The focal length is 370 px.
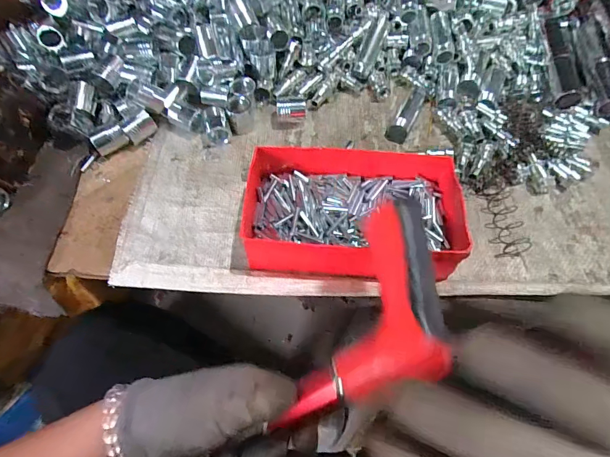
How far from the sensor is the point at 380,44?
0.458 metres

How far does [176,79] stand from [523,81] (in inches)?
16.63

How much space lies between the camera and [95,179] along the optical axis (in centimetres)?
40.3

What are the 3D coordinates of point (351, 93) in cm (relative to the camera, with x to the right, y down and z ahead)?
(5.8, -17.1, 46.9)

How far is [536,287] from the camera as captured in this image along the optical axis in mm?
338

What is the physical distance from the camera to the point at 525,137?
0.416 m

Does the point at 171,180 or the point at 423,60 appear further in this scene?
the point at 423,60

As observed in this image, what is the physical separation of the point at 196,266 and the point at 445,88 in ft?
1.167

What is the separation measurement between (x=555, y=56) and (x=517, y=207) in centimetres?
20.7

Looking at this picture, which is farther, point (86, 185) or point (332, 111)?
point (332, 111)

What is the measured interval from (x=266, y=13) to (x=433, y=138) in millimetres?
253

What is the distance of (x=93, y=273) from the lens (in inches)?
14.18

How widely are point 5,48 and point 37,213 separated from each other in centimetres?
20.7

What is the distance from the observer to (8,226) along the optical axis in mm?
357

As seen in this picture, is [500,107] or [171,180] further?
[500,107]

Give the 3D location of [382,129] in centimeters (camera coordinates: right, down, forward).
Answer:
(9.1, -11.8, 43.9)

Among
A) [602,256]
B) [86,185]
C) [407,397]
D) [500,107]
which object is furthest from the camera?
[500,107]

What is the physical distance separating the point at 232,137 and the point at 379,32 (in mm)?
220

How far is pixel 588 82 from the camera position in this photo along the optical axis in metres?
0.444

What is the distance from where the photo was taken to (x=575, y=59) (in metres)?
0.461

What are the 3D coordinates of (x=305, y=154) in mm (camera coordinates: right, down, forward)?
(0, -73, 369)

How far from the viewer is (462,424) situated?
133 millimetres

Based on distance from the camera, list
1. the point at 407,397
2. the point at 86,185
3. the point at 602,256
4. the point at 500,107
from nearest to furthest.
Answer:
the point at 407,397
the point at 602,256
the point at 86,185
the point at 500,107
